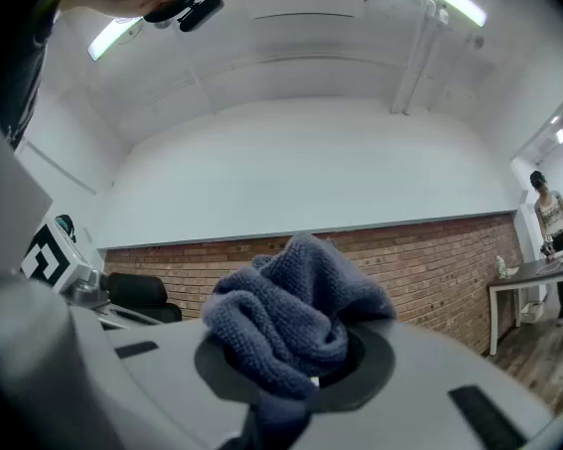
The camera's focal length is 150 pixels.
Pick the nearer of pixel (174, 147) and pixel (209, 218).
pixel (209, 218)
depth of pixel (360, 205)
907 mm
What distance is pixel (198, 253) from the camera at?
1121 mm
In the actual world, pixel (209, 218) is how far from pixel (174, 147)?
1277 mm
